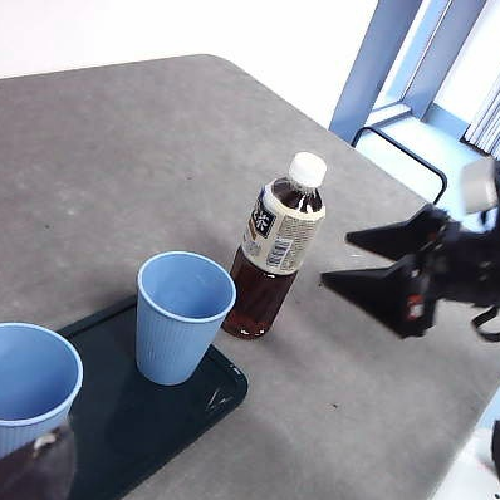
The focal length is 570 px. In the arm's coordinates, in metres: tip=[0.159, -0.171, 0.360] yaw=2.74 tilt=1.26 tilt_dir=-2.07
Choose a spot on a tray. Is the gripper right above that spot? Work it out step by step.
Tray: at (219, 391)
Spot straight below the gripper: below the picture
Offset right in the picture ≈ 0.028 m
Offset up in the picture ≈ 0.303 m
Picture right, in the arm's axes = (cos(yaw), sin(yaw)) = (cos(2.74), sin(2.74)) = (-0.920, 0.391)
Picture up, in the arm's axes = (-sin(yaw), cos(yaw)) = (-0.391, -0.920)
Move = offset right × picture right + offset up × picture up = 0.028 × (-0.920, 0.391) + 0.303 × (-0.391, -0.920) = (-0.144, -0.268) m
New position = tip + move = (0.159, -0.171) + (-0.144, -0.268) = (0.015, -0.439) m
Length of the move = √((-0.144)² + (-0.268)²) = 0.304 m
Lined up (within 0.02 m)? 0.304 ≥ 0.02, so no
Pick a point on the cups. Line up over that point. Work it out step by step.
Cups: at (13, 391)
Spot straight below the gripper: below the picture
Offset right in the picture ≈ -0.133 m
Offset up in the picture ≈ 0.213 m
Picture right, in the arm's axes = (cos(yaw), sin(yaw)) = (cos(2.74), sin(2.74)) = (-0.920, 0.391)
Picture up, in the arm's axes = (-sin(yaw), cos(yaw)) = (-0.391, -0.920)
Move = offset right × picture right + offset up × picture up = -0.133 × (-0.920, 0.391) + 0.213 × (-0.391, -0.920) = (0.039, -0.248) m
New position = tip + move = (0.159, -0.171) + (0.039, -0.248) = (0.198, -0.419) m
Length of the move = √(0.039² + (-0.248)²) = 0.251 m
Already lined up (within 0.02 m)? 0.251 ≥ 0.02, so no
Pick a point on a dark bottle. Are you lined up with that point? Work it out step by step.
Dark bottle: at (275, 245)
Spot straight below the gripper: below the picture
Offset right in the picture ≈ 0.049 m
Offset up in the picture ≈ 0.377 m
Picture right, in the arm's axes = (cos(yaw), sin(yaw)) = (cos(2.74), sin(2.74)) = (-0.920, 0.391)
Picture up, in the arm's axes = (-sin(yaw), cos(yaw)) = (-0.391, -0.920)
Move = offset right × picture right + offset up × picture up = 0.049 × (-0.920, 0.391) + 0.377 × (-0.391, -0.920) = (-0.192, -0.328) m
New position = tip + move = (0.159, -0.171) + (-0.192, -0.328) = (-0.033, -0.499) m
Length of the move = √((-0.192)² + (-0.328)²) = 0.380 m
Lined up (within 0.02 m)? 0.380 ≥ 0.02, so no
